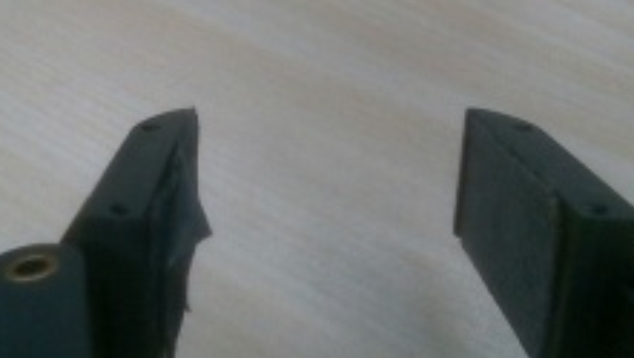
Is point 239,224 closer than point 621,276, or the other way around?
point 621,276

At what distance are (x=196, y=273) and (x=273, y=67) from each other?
5.5 cm

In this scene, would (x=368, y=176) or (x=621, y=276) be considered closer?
(x=621, y=276)

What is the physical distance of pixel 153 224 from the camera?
71mm

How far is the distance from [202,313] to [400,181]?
0.05 metres

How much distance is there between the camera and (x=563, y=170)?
0.08m

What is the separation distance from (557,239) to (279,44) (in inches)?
3.90

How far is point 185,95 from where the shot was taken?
151 millimetres

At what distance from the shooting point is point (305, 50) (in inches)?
6.15

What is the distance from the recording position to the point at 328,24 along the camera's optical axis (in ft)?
0.52

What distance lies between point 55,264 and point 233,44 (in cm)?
10.3

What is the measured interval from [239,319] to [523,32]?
0.323 feet

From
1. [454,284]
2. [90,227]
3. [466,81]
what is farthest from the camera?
[466,81]

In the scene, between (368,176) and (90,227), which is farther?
(368,176)

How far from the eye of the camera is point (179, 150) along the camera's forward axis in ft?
0.29

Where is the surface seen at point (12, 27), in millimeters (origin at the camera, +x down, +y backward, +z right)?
(-41, -161, -83)

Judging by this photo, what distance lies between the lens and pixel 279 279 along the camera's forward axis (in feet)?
0.43

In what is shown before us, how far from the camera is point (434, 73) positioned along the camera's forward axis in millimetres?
153

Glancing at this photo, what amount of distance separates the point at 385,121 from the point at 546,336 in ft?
0.25

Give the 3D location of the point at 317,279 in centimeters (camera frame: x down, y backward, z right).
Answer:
(2.0, -13.2, 0.0)

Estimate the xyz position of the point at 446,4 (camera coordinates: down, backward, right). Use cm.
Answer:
(-4.6, -16.2, 3.4)

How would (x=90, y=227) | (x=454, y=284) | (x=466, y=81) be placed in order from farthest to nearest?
(x=466, y=81)
(x=454, y=284)
(x=90, y=227)

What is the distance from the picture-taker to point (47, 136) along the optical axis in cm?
14.6
